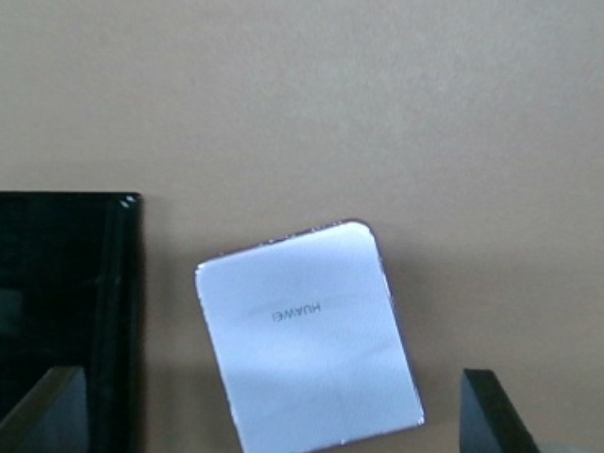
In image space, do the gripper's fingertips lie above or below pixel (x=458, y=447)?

above

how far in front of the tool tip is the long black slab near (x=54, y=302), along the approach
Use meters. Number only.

0.094

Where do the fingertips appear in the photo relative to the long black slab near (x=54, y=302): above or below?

below

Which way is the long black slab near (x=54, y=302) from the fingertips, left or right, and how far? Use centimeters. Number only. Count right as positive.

-9.6

